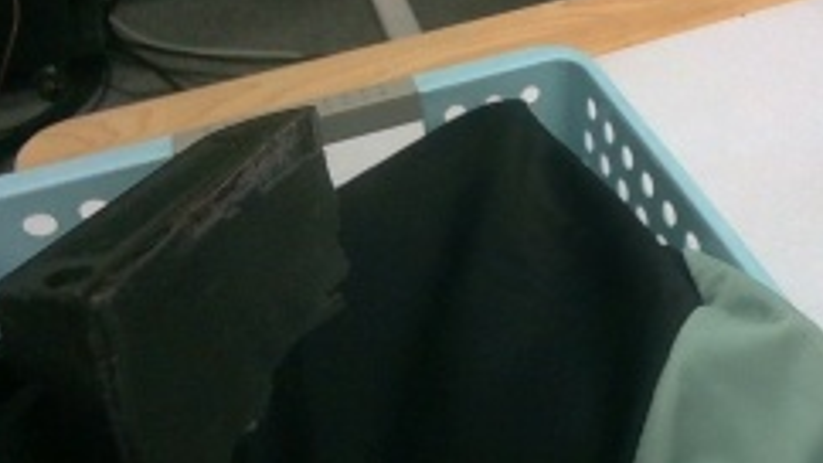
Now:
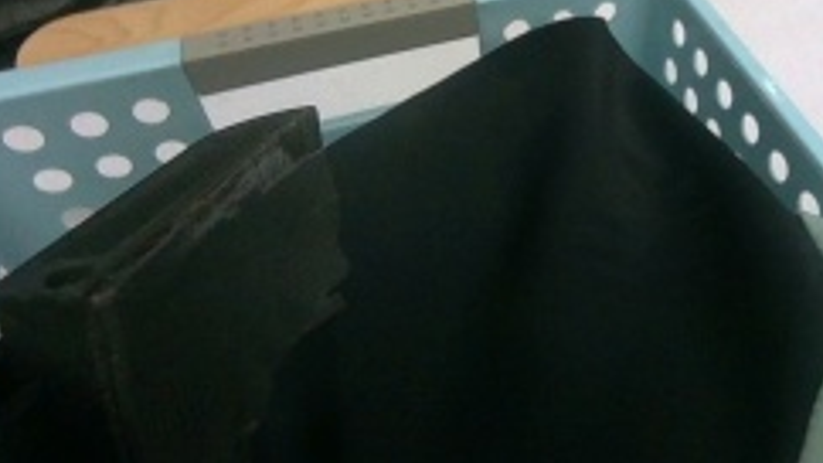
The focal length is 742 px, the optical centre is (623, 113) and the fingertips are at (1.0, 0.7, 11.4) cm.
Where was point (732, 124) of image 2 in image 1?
[635, 181]
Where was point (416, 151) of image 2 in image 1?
[367, 214]
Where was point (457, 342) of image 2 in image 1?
[398, 361]
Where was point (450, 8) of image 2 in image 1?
[395, 99]
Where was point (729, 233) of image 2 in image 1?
[612, 263]
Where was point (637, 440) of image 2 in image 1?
[531, 420]
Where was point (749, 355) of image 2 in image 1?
[616, 350]
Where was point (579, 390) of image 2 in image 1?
[490, 388]
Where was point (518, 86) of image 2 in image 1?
[451, 158]
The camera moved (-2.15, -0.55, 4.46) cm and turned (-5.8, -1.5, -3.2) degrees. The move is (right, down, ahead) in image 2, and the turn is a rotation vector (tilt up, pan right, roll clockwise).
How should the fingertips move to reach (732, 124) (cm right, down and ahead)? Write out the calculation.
In image 1: (635, 181)
Lens distortion: small
Without the rotation = (635, 181) rotated by (5.8, 1.5, 3.2) degrees = (653, 107)
Shift in x = 653 − 732 = -79 px
Pixels from centre = 653 − 623 = 30 px
Depth = (focal length × move right − pixels from centre × move ahead) ÷ shift = (742 × (-2.15) − 30 × 4.46) ÷ (-79) = (-1595.3 − 133.8) ÷ (-79) = -1729.1 ÷ (-79) = 21.9 cm
Right of the camera = (x − centre x) × depth ÷ focal length = (732 − 623) × 21.9 ÷ 742 = 3.2 cm
Down from the camera = (y − centre y) × depth ÷ focal length = (124 − 113) × 21.9 ÷ 742 = 0.3 cm
Offset = (right, down, depth) − fingertips = (3.2, 0.3, 21.9) − (1.0, 0.7, 11.4) = (2.2, -0.4, 10.5) cm
Would the fingertips close on that exact spot? no
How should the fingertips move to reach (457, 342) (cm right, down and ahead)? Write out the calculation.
In image 1: (398, 361)
Lens distortion: small
Without the rotation = (398, 361) rotated by (5.8, 1.5, 3.2) degrees = (414, 267)
Shift in y = 267 − 342 = -75 px
Pixels from centre = 267 − 113 = 154 px
Depth = (focal length × move down − pixels from centre × move ahead) ÷ shift = (742 × (-0.55) − 154 × 4.46) ÷ (-75) = (-408.1 − 686.84) ÷ (-75) = -1094.94 ÷ (-75) = 14.6 cm
Right of the camera = (x − centre x) × depth ÷ focal length = (457 − 623) × 14.6 ÷ 742 = -3.3 cm
Down from the camera = (y − centre y) × depth ÷ focal length = (342 − 113) × 14.6 ÷ 742 = 4.5 cm
Offset = (right, down, depth) − fingertips = (-3.3, 4.5, 14.6) − (1.0, 0.7, 11.4) = (-4.3, 3.8, 3.2) cm
Would the fingertips close on that exact spot? no
